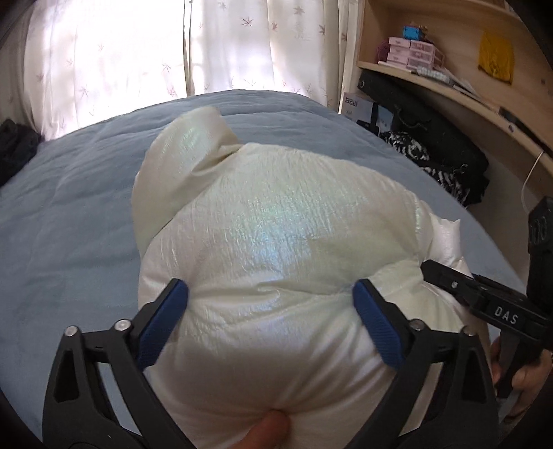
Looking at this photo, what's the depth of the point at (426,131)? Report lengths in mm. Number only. 842
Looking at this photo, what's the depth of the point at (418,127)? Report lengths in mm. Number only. 885
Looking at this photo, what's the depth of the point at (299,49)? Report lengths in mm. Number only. 1167
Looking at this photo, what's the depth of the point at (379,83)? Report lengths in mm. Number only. 1024
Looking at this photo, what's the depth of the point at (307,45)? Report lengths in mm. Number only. 1142
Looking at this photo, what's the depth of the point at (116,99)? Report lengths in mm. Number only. 1018
